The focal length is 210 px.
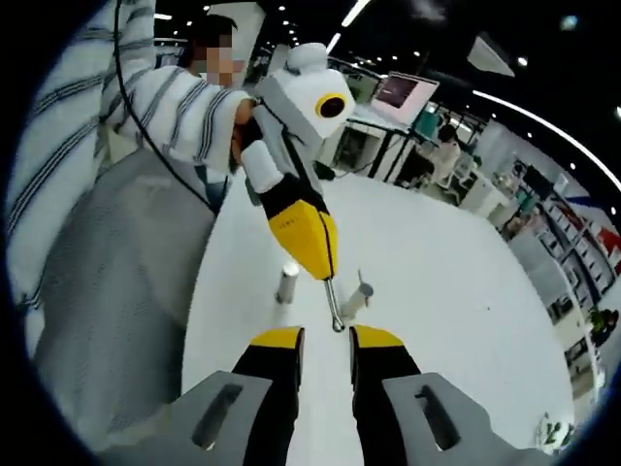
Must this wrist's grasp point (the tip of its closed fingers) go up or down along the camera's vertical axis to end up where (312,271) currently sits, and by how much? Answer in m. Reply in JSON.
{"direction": "up", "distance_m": 0.041}

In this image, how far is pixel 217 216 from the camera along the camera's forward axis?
12.98 inches

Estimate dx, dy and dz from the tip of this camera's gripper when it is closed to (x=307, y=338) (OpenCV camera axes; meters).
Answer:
(-0.021, 0.063, 0.105)

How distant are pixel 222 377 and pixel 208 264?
0.24 m

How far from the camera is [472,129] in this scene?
3739 mm

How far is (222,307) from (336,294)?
0.517 feet

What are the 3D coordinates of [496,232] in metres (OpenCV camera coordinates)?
(0.896, -0.021, 0.765)

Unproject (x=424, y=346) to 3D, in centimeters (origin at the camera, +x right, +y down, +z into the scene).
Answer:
(15.8, 16.7, 25.3)

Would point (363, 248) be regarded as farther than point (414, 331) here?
Yes

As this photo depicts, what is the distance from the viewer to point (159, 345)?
16.1 cm

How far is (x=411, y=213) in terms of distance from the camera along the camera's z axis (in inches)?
21.83

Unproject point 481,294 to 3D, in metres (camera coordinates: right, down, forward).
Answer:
(0.399, 0.143, 0.379)

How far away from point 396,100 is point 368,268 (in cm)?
72.1

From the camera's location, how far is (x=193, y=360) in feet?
0.54

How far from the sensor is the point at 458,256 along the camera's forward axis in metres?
0.47

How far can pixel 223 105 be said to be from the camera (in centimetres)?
15.6

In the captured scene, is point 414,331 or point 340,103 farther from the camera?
point 414,331

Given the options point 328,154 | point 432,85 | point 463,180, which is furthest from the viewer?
point 463,180

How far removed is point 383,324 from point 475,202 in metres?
3.37

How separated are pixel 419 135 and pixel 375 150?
1.779 feet

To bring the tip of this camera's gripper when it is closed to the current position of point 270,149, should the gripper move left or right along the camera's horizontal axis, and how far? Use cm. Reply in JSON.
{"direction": "left", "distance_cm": 3.6}

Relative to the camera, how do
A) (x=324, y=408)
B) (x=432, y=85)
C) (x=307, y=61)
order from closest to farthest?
(x=307, y=61) → (x=324, y=408) → (x=432, y=85)

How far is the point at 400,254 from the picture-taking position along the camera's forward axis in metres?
0.40

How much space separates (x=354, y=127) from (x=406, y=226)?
1.66 metres

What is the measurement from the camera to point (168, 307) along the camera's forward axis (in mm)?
194

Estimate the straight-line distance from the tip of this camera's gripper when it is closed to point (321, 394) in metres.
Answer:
0.13

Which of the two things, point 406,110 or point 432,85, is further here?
point 406,110
